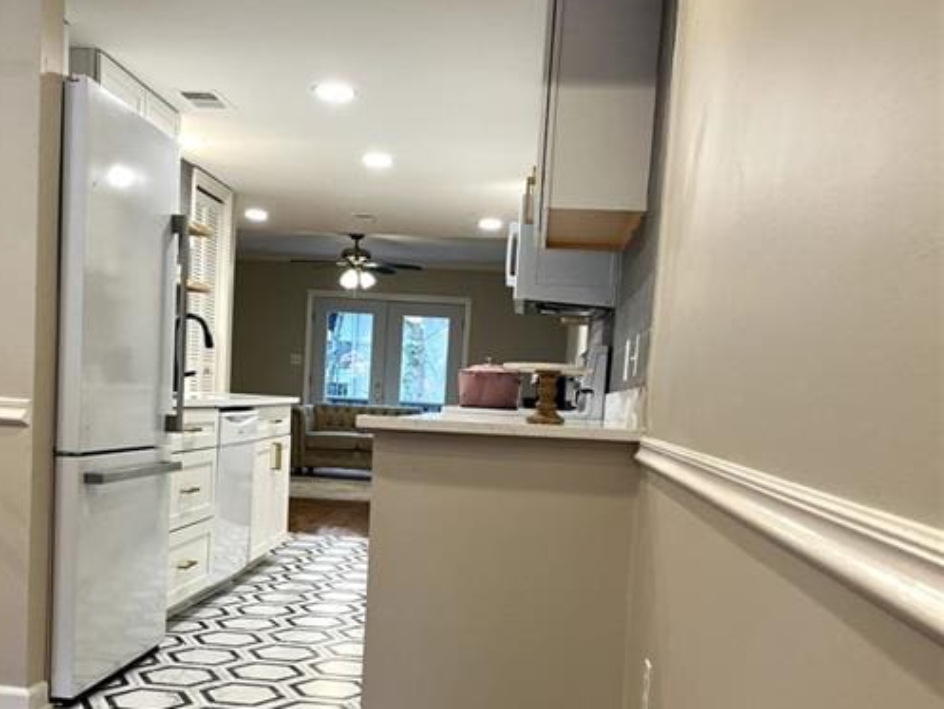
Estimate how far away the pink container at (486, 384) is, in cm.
447.7
